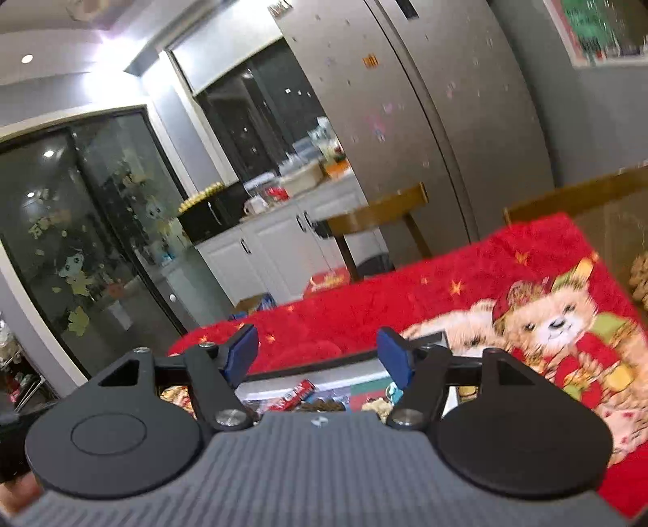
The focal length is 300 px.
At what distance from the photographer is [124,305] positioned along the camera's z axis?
5.304 ft

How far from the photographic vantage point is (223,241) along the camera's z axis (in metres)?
2.08

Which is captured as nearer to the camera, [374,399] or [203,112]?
[374,399]

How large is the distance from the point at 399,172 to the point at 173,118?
1977mm

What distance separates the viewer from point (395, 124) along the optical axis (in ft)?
3.85

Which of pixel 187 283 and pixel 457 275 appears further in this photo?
pixel 187 283

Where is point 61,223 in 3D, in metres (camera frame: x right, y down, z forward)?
(-1.545, -0.202, 1.301)

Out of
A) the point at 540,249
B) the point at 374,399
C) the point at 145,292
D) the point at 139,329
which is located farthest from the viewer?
the point at 145,292

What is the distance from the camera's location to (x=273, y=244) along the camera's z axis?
78.30 inches

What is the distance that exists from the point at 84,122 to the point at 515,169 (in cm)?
266.0

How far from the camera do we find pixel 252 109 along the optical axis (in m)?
2.08

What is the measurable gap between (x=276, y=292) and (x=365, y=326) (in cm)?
176.4

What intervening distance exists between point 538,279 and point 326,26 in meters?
1.26

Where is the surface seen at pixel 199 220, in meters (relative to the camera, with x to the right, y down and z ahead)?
(-0.875, -0.266, 2.057)

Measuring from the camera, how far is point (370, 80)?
3.632 feet

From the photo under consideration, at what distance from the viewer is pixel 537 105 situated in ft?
3.27

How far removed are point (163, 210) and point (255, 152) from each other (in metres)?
0.87

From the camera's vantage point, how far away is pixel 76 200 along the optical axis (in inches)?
56.26

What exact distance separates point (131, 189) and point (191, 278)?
0.85 metres

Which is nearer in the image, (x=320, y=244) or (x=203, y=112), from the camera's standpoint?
(x=320, y=244)

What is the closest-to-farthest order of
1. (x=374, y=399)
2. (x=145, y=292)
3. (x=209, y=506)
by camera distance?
1. (x=209, y=506)
2. (x=374, y=399)
3. (x=145, y=292)

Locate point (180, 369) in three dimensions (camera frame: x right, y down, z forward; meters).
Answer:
(-0.043, 0.034, 0.081)

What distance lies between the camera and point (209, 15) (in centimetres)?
169.0
